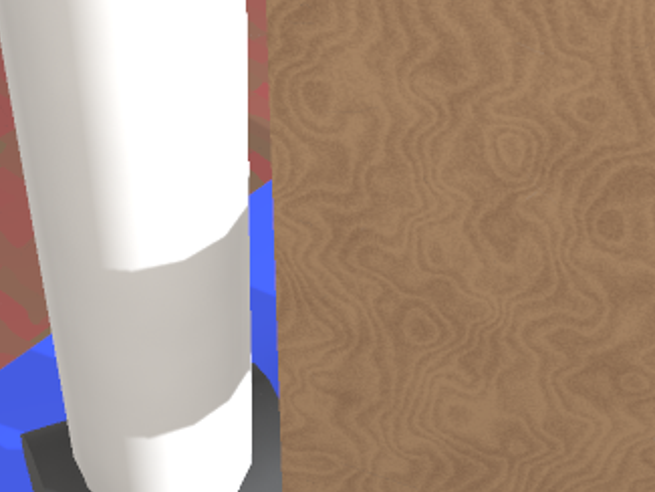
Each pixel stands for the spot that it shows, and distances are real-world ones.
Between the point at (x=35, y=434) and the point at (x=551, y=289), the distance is 42.7 centimeters.
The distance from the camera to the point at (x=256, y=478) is 65.1 centimeters.
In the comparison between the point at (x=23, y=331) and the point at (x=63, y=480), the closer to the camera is the point at (x=63, y=480).
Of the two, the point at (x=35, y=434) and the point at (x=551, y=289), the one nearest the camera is the point at (x=551, y=289).
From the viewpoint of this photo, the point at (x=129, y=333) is 53.7 centimeters away.
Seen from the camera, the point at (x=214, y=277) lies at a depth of 53.2 centimeters.
